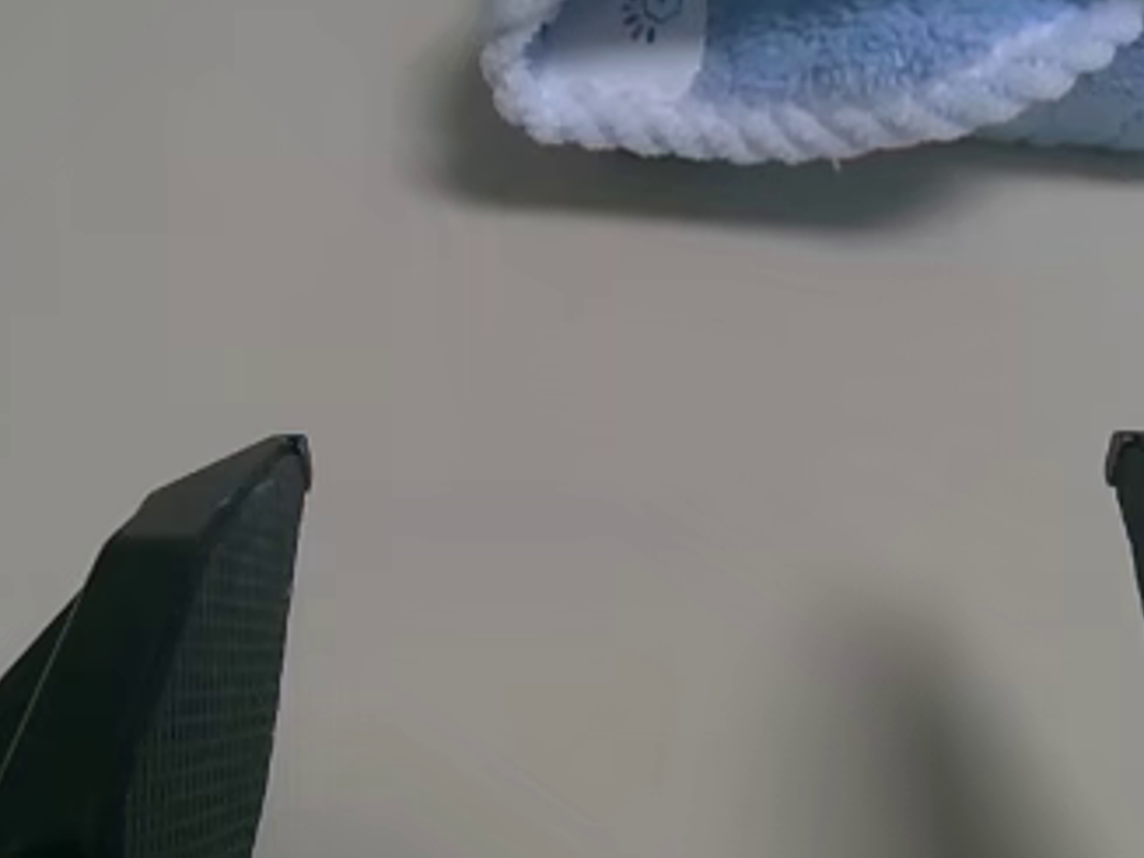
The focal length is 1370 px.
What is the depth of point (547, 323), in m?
0.20
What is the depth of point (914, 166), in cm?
21.1
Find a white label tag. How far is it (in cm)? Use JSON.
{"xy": [634, 33], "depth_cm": 18.6}
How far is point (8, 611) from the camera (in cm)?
16.7
